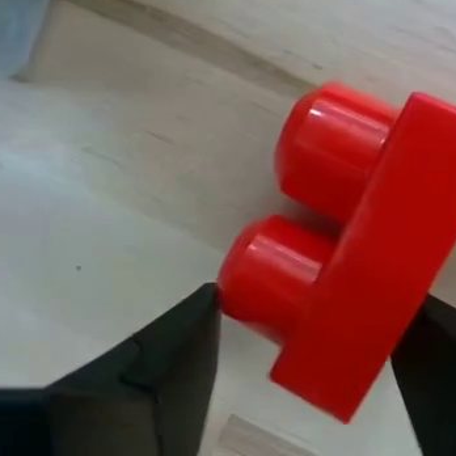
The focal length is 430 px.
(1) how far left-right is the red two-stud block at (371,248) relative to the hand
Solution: 1.1 centimetres right
